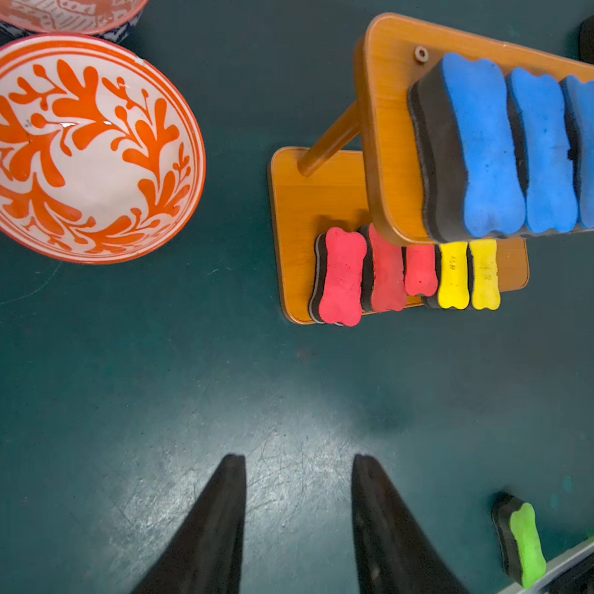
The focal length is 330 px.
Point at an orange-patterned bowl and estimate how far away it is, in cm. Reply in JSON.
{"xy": [79, 157], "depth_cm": 20.8}
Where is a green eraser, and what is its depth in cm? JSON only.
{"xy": [515, 516], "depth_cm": 32.5}
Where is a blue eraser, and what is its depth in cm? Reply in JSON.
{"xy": [587, 102], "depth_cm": 16.4}
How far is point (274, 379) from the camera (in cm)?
26.4
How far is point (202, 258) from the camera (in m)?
0.248
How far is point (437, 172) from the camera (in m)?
0.141
